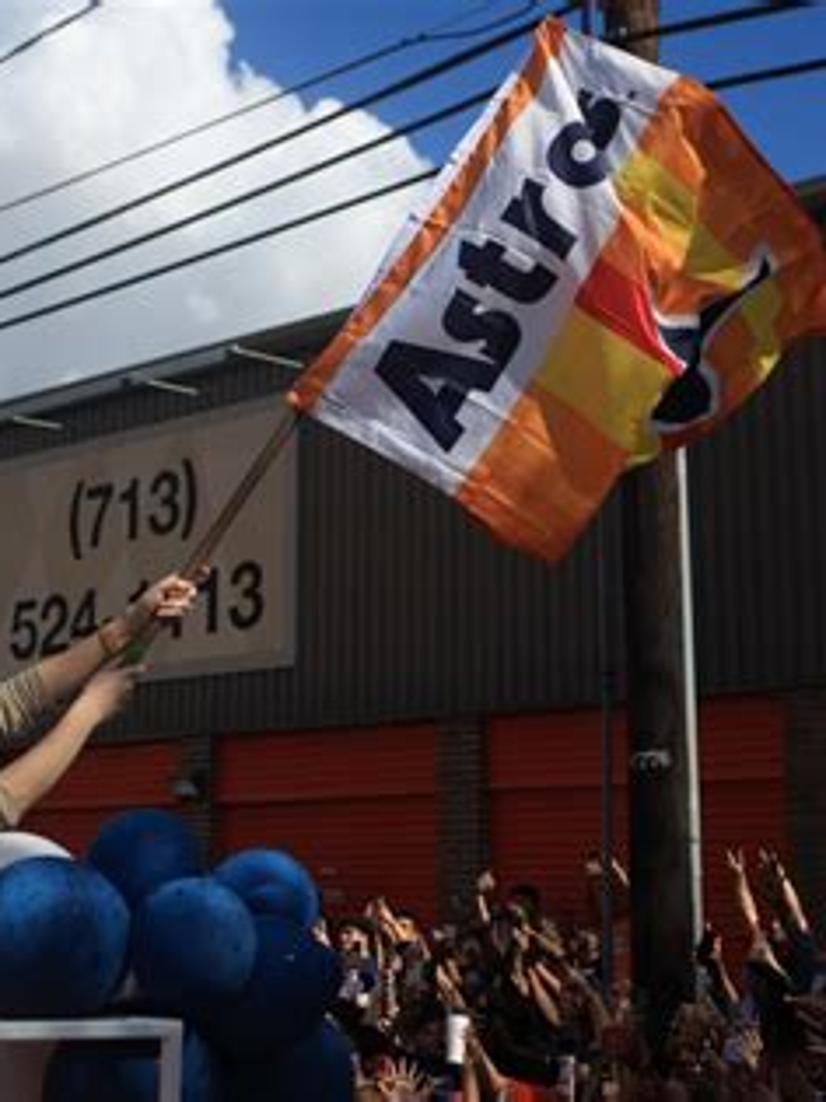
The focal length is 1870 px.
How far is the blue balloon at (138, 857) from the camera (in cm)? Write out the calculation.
Edges: (99, 872), (194, 825)
Physical size ≈ 27.8 cm
Apparent size = √((194 - 99)² + (872 - 825)²) = 106 px
Distance from the camera = focal length × physical size / apparent size = 1870 × 27.8 / 106 = 490.4 cm
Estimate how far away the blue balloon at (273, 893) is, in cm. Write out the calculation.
Edges: (235, 852), (316, 927)
Physical size ≈ 30.8 cm
Apparent size = √((316 - 235)² + (927 - 852)²) = 110 px
Distance from the camera = focal length × physical size / apparent size = 1870 × 30.8 / 110 = 523.6 cm
